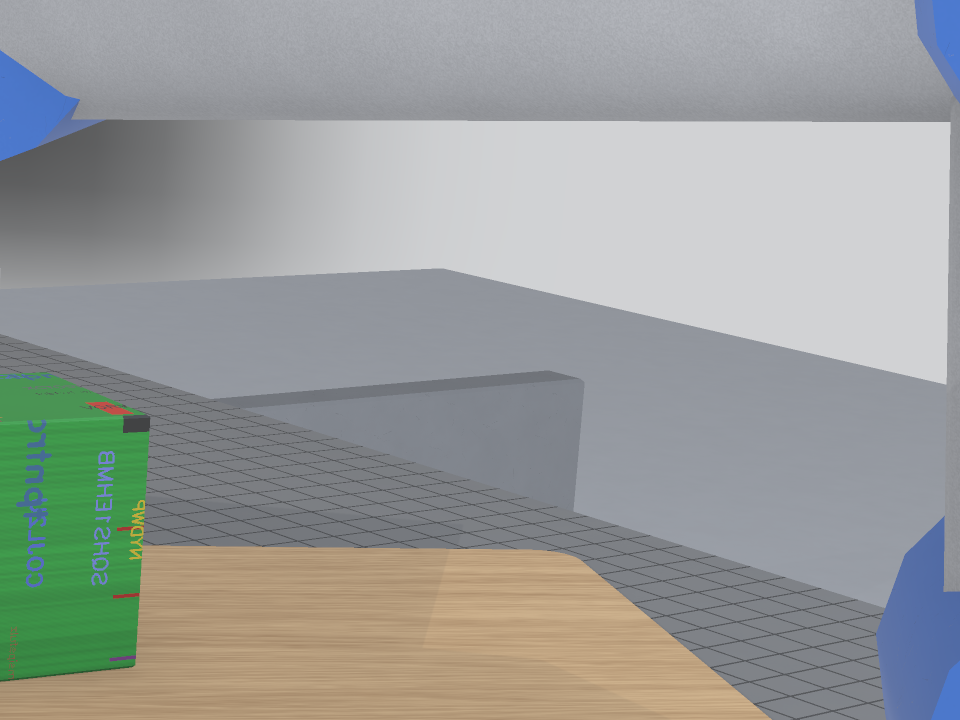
Could you estimate how far the spot at pixel 283,118 is from the camera?
Options: 58.6 cm | 33.1 cm
58.6 cm
What is the distance between the spot at pixel 292,678 and the spot at pixel 243,654, measured point to point?
Options: 2.7 cm | 1.3 cm
2.7 cm
Which is nearer in depth, the spot at pixel 909,713 or the spot at pixel 292,678?
Options: the spot at pixel 292,678 | the spot at pixel 909,713
the spot at pixel 909,713
At what distance from the camera does the spot at pixel 75,605 appear?
Options: 421.5 cm | 140.4 cm | 81.0 cm | 243.2 cm
81.0 cm
